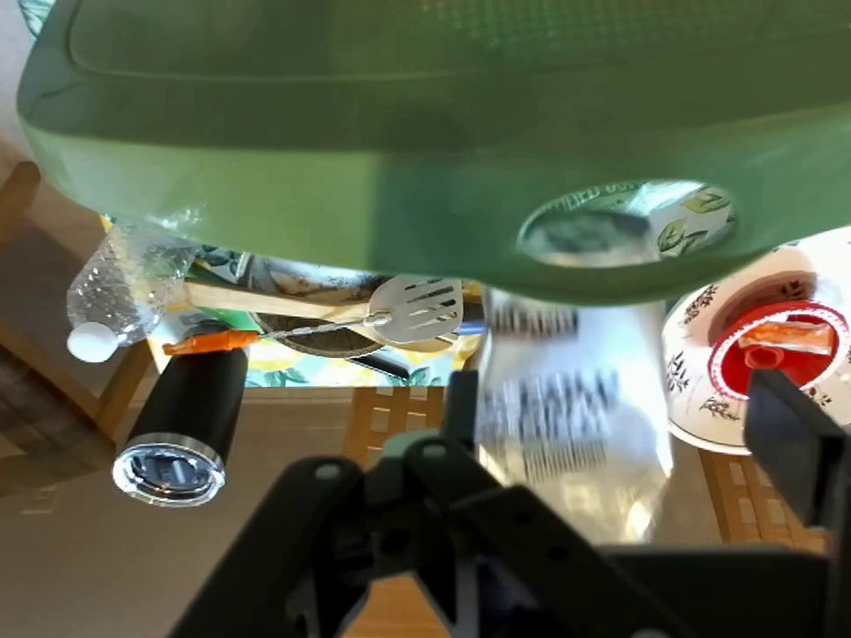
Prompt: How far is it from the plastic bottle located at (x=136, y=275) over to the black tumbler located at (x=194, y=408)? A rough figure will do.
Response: 16 centimeters

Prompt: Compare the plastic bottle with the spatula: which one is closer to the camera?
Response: the plastic bottle

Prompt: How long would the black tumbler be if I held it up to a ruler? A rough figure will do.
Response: 15 centimeters

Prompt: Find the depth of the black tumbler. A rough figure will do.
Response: 61 centimeters

